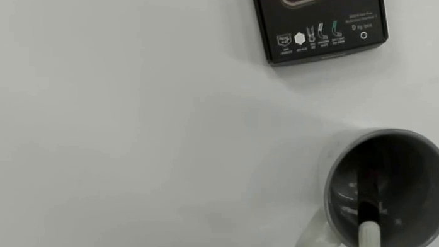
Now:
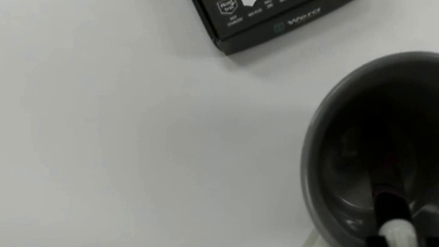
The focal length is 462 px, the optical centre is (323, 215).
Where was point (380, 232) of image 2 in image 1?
[359, 227]
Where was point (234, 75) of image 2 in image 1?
[273, 82]
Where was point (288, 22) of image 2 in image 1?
[321, 57]
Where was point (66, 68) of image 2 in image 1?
[150, 49]
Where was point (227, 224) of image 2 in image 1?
[245, 188]
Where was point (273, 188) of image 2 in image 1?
[283, 169]
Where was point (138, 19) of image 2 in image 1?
[211, 25]
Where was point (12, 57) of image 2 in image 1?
[110, 31]
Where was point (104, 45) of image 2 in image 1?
[182, 38]
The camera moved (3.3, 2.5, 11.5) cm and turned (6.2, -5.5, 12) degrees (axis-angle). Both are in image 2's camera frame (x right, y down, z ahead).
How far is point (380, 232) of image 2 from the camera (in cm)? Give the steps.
Same point in image 1: (359, 227)
Lens distortion: small
Without the rotation = (359, 227) rotated by (-6.2, 5.5, -12) degrees = (411, 265)
Disparity in y = 265 - 232 = 33 px
Pixels from centre = 265 - 215 = 50 px
Depth = (focal length * move down - pixels from centre * move ahead) / disparity = (462 * 2.5 - 50 * 11.5) / 33 = (1155 - 575) / 33 = 580 / 33 = 17.6 cm
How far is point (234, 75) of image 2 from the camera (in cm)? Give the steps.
Same point in image 1: (273, 82)
Lens distortion: small
Without the rotation = (273, 82) rotated by (-6.2, 5.5, -12) degrees = (297, 143)
Disparity in y = 143 - 75 = 68 px
Pixels from centre = 143 - 215 = -72 px
Depth = (focal length * move down - pixels from centre * move ahead) / disparity = (462 * 2.5 - (-72) * 11.5) / 68 = (1155 - (-828)) / 68 = 1983 / 68 = 29.2 cm
